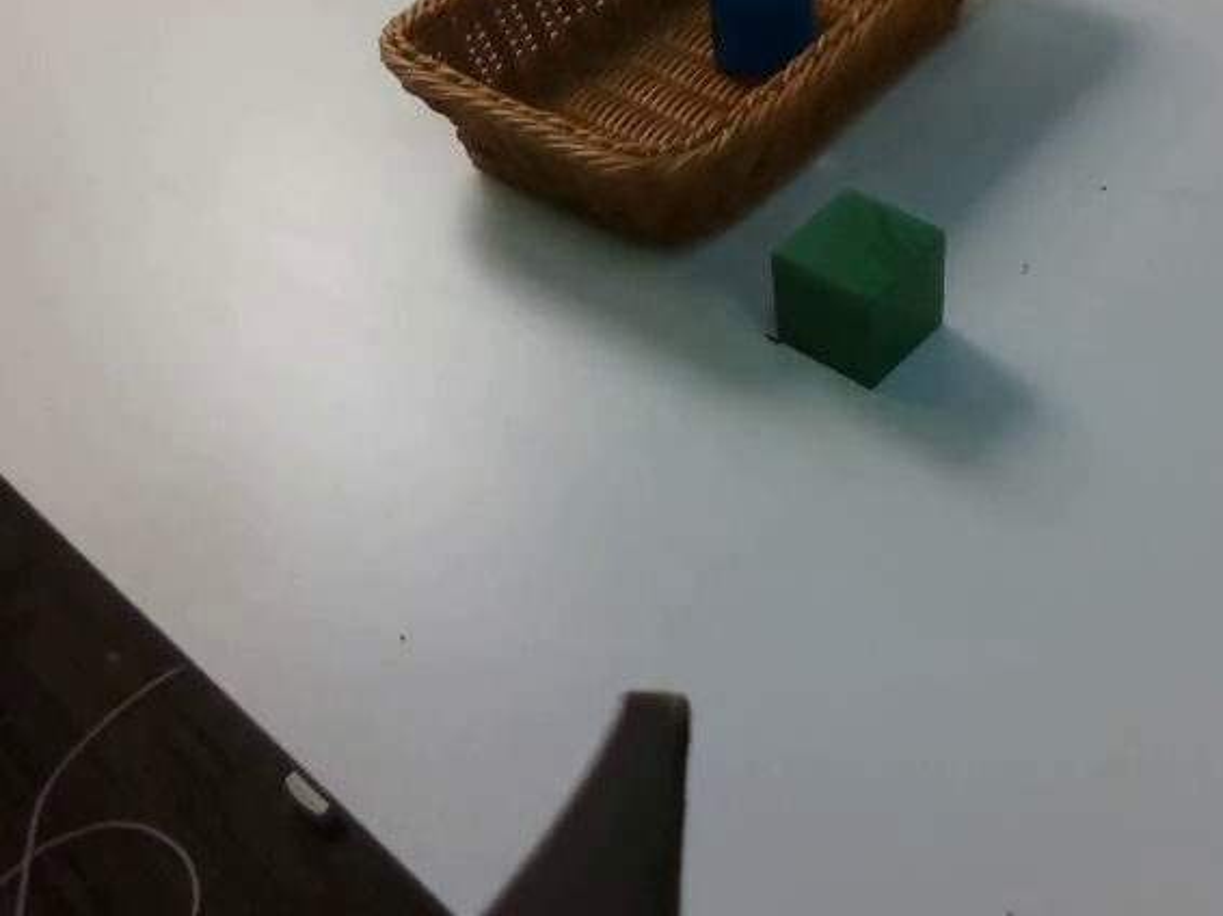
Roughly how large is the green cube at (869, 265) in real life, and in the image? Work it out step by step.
Real size ≈ 6.7 cm
Edge pixels: (818, 360), (899, 212)
Size in the image = √((899 - 818)² + (360 - 212)²) = 169 px
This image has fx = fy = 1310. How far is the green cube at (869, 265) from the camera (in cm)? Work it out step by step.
Distance = focal length · real size / size in the image = 1310 · 6.7 / 169 = 51.9 cm
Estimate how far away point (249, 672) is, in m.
0.471
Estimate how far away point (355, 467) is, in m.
0.530
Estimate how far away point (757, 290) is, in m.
0.577
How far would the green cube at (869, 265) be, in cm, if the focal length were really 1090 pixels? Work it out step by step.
Distance = focal length · real size / size in the image = 1090 · 6.7 / 169 = 43.2 cm
